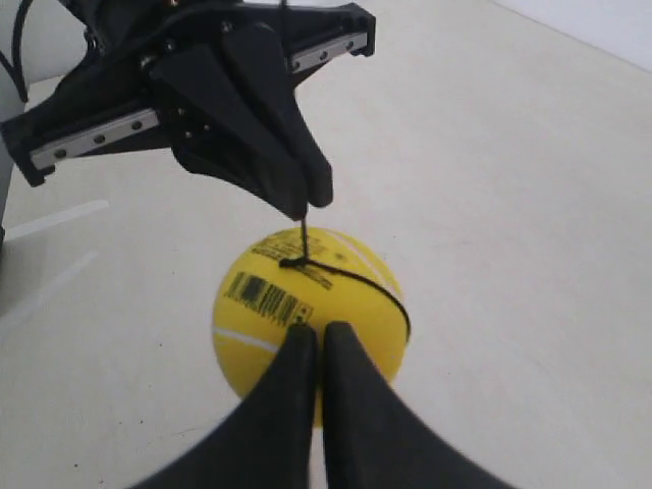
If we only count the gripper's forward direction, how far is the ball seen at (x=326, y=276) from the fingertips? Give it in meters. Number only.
0.006

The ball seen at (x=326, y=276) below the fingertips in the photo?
no

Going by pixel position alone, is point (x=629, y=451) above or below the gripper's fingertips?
below

